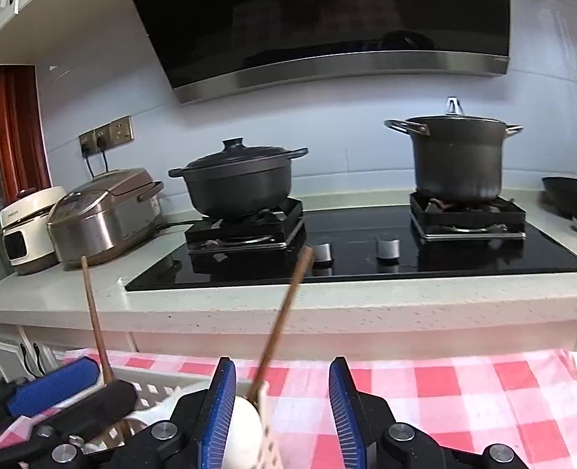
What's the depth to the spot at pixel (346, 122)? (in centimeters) Approx. 89.8 centimeters
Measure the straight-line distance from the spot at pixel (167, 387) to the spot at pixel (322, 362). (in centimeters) Approx. 26.4 centimeters
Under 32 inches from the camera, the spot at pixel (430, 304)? Yep
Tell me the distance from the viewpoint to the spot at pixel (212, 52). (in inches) Approx. 30.0 inches
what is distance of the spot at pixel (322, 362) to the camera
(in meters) Approx. 0.437 meters
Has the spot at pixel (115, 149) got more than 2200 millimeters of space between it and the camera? Nope
